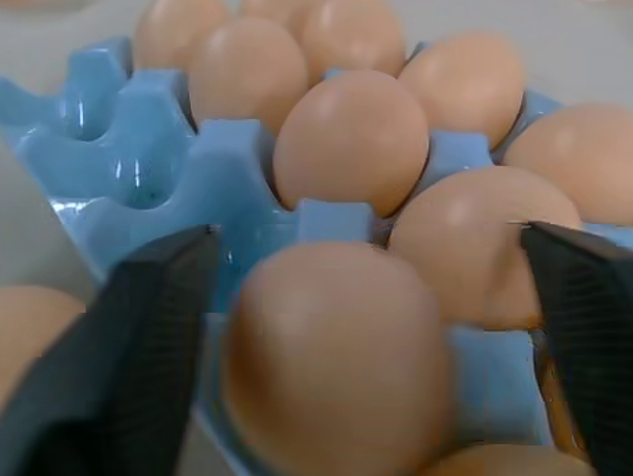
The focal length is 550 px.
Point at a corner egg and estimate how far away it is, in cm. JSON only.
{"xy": [248, 74], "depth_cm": 17.9}
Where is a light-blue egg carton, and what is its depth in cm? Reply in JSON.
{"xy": [119, 161], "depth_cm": 17.9}
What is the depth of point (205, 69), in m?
0.183
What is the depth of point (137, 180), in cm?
17.9
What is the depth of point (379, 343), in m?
0.087
